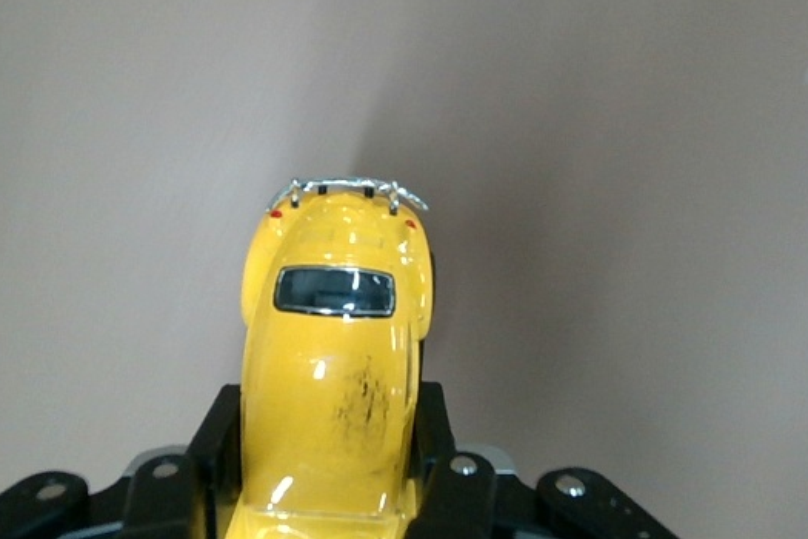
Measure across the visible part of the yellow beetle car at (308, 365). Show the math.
Physical size ≈ 4.3 cm
Edge pixels: (243, 361), (420, 373)
Size in the image = √((420 − 243)² + (373 − 361)²) = 177 px
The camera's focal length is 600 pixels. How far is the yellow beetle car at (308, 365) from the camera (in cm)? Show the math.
Depth = focal length × physical size / size in the image = 600 × 4.3 / 177 = 14.6 cm
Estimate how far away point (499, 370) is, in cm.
30.2
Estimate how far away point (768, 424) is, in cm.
31.2
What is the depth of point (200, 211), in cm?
28.8
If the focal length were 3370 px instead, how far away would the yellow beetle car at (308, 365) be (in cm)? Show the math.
Depth = focal length × physical size / size in the image = 3370 × 4.3 / 177 = 81.9 cm
